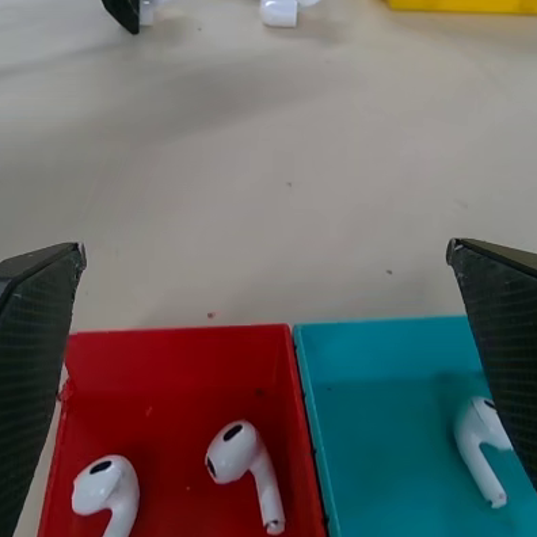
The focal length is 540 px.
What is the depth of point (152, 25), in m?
0.456
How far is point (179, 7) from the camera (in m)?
0.491
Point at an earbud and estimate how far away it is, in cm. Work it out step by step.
Position in the image: (107, 484)
Edge pixels: (72, 499), (138, 499)
Size in pixels = 138 − 72 = 66 px
Actual size ≈ 1.9 cm
Distance from the camera = focal length × actual size / size in pixels = 540 × 1.9 / 66 = 15.5 cm
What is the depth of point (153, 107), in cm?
34.7
